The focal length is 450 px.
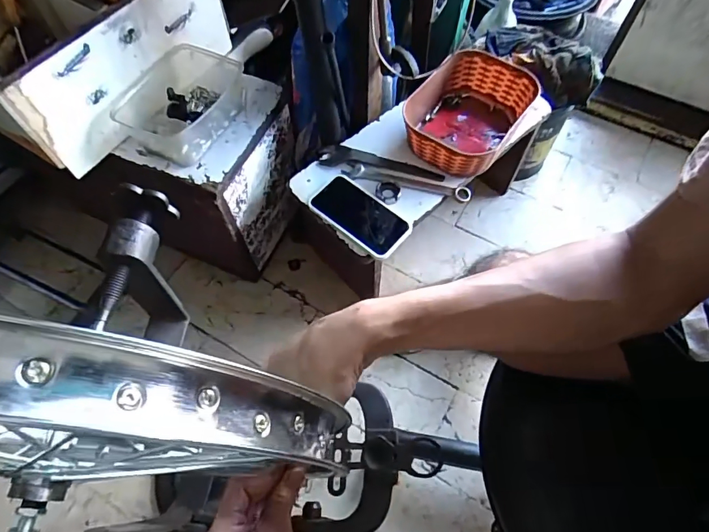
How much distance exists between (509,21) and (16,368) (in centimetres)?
104.7

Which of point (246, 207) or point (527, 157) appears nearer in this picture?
point (246, 207)

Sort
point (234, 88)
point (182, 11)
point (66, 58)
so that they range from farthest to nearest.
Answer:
point (234, 88), point (182, 11), point (66, 58)

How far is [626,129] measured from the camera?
1.039 metres

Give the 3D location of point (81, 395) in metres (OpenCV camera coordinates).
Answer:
(-0.108, 0.051, 0.177)

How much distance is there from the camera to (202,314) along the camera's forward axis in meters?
0.869

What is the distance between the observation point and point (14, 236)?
3.011 feet

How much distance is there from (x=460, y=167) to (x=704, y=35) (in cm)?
62.9

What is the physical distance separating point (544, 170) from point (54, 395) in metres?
1.013

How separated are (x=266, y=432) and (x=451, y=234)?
76.0 centimetres

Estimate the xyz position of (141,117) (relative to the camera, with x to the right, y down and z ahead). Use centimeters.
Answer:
(-30.5, -21.2, 63.8)

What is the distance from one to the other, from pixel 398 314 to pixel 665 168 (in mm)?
950

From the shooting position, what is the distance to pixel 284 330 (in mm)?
847

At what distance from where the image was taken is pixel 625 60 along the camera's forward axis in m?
0.978

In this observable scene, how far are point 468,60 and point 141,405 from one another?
73.8 centimetres

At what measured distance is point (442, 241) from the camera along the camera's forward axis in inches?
36.43

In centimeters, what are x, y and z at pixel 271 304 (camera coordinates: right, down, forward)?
(-16.3, 7.5, 87.3)

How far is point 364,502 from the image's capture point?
0.379 metres

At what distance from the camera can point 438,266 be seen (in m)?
0.909

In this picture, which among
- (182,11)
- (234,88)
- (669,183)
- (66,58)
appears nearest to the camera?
(66,58)

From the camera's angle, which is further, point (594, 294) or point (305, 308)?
point (305, 308)

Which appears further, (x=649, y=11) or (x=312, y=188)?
(x=649, y=11)

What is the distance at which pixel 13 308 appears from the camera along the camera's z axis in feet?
2.850
